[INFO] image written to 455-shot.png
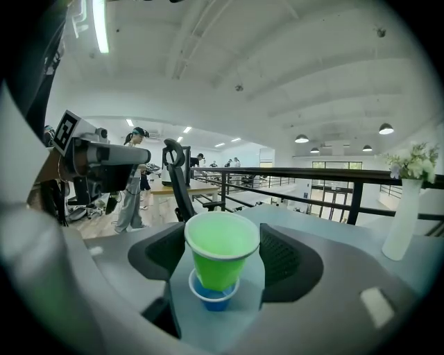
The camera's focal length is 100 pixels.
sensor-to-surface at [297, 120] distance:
12.5 ft
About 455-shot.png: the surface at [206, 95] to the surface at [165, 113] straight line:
4.3 ft
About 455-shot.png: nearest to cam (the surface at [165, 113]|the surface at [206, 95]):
the surface at [165, 113]
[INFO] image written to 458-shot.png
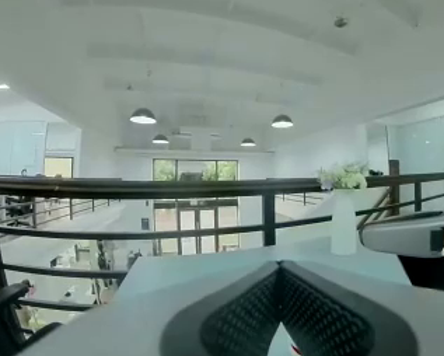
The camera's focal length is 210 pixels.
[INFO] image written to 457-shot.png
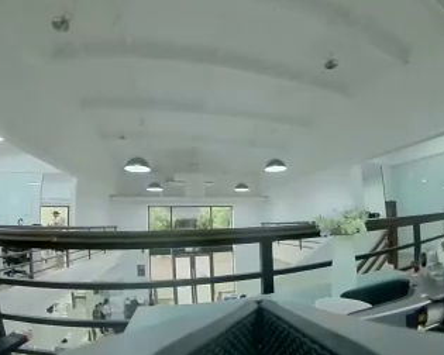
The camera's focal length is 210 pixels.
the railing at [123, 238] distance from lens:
2.8 ft
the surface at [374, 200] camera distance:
14.6 ft
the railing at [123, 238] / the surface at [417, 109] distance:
13.0 ft
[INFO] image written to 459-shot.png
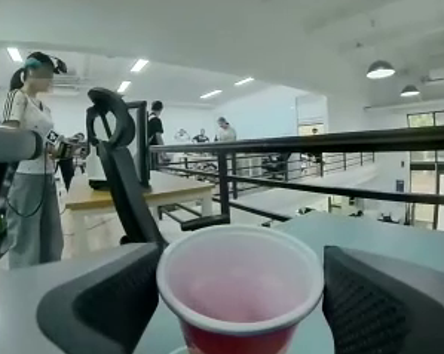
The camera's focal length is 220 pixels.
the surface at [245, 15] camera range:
10.7 ft
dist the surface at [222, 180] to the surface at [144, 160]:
1.7 ft
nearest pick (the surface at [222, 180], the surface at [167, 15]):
the surface at [222, 180]
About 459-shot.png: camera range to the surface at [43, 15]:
6.0 ft
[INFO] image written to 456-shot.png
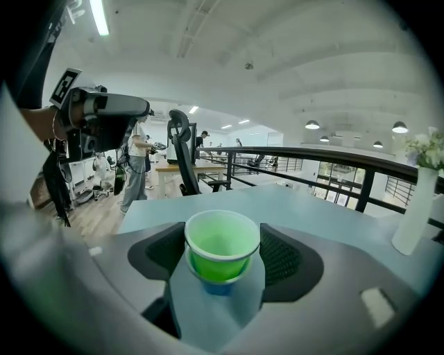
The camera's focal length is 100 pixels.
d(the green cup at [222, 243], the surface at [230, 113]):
12.5 ft
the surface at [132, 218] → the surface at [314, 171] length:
27.8 ft
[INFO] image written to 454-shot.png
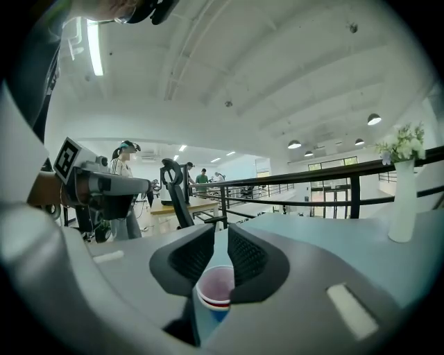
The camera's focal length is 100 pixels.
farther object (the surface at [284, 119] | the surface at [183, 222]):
the surface at [284, 119]
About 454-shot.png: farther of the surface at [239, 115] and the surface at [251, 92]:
the surface at [239, 115]
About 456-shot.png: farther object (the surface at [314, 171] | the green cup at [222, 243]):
the surface at [314, 171]
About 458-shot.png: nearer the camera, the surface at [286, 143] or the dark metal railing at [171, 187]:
the dark metal railing at [171, 187]
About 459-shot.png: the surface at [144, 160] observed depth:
4.0 ft
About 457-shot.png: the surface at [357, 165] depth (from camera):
13.1 ft
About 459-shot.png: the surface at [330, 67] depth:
15.9 ft
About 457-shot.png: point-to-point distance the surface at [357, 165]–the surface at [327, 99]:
5.1 ft
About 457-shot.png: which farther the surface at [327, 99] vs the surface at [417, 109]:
the surface at [327, 99]
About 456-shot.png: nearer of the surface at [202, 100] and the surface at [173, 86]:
the surface at [173, 86]
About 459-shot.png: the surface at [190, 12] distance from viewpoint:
9.2 ft
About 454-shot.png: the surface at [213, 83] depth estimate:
7.5 ft
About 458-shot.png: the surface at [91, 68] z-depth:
14.2 ft
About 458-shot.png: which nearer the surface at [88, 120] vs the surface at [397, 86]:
the surface at [397, 86]
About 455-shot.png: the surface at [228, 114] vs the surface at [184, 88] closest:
the surface at [184, 88]
